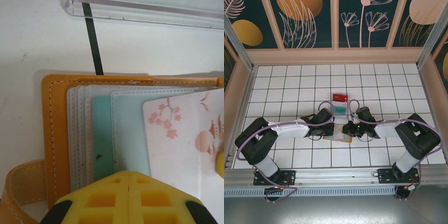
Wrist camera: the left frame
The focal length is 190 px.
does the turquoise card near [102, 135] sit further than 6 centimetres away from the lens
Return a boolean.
true
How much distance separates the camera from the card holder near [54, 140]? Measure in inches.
Looks like 4 inches.
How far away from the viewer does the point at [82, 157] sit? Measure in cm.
That's 9 centimetres.
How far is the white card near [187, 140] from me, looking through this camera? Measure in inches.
4 inches, roughly.
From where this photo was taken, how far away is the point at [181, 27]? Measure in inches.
Close to 4 inches.
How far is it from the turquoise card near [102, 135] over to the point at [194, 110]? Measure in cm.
About 5 centimetres.
